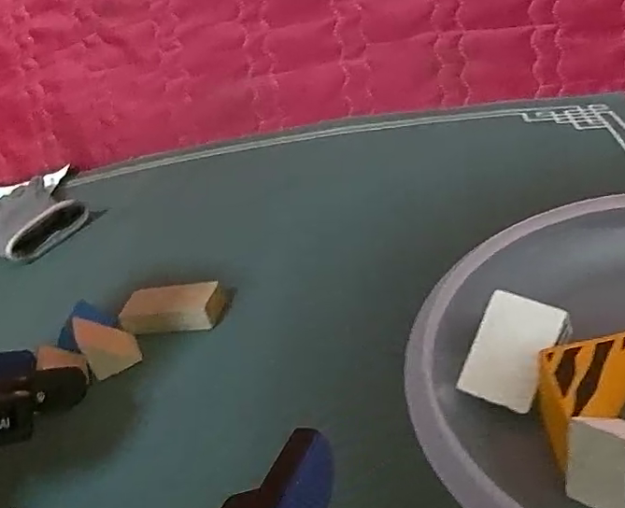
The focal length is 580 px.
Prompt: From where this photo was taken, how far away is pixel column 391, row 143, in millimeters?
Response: around 504 millimeters

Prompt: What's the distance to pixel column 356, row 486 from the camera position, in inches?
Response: around 7.8 inches

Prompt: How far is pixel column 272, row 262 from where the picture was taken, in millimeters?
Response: around 361 millimeters

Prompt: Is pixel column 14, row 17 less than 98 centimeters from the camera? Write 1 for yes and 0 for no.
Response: 1

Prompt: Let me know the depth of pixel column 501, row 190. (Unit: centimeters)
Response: around 37.7 centimeters

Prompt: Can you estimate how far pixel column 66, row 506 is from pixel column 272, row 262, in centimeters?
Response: around 19.4 centimeters

